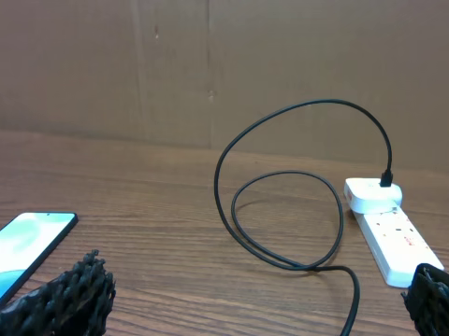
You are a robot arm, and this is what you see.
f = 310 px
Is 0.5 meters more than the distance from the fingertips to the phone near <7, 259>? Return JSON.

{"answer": true}

